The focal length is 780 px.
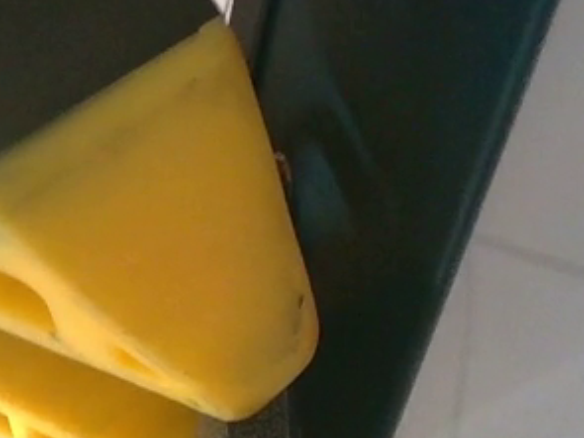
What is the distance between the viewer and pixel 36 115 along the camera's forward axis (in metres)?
0.075

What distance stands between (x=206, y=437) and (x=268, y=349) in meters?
0.028

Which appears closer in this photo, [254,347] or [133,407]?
[254,347]

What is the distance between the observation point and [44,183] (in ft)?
0.238

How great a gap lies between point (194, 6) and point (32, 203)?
0.030 m

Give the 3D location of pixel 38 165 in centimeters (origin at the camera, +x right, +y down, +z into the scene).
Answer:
(-2.4, -0.5, 7.3)

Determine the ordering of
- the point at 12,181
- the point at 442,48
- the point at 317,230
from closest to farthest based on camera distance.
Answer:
the point at 12,181
the point at 442,48
the point at 317,230

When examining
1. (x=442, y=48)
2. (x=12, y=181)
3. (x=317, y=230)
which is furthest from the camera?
(x=317, y=230)

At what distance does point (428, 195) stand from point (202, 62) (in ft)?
0.113

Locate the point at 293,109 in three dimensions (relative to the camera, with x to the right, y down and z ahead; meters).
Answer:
(0.000, -0.018, 0.134)

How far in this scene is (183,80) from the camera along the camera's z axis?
0.268 feet

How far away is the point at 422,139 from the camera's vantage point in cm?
10.1

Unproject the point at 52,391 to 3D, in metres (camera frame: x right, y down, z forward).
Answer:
(-0.036, 0.026, 0.113)

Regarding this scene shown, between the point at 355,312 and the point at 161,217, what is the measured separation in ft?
0.153

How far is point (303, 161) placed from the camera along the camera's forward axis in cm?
13.0

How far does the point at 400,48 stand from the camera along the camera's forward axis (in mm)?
104

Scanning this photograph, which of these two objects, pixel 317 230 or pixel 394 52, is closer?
pixel 394 52

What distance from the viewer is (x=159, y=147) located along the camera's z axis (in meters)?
0.079

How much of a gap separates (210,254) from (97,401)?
0.045 metres

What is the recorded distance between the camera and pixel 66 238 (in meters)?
0.073

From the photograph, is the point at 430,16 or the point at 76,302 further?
the point at 430,16

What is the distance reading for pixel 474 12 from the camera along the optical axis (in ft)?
0.300
